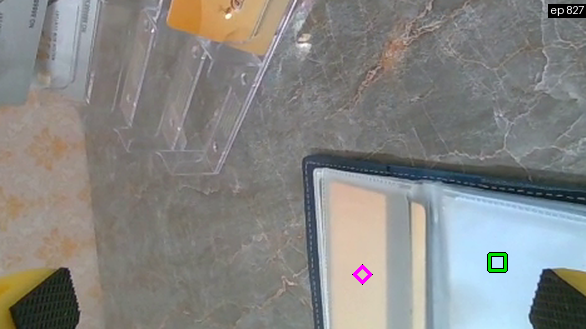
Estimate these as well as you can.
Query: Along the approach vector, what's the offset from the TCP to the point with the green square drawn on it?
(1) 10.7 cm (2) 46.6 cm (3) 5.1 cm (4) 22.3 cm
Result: (3)
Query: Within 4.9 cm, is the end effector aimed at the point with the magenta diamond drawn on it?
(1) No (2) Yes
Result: (1)
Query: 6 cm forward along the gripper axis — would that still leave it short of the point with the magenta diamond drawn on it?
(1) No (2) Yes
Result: (2)
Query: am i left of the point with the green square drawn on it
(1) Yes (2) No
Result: (1)
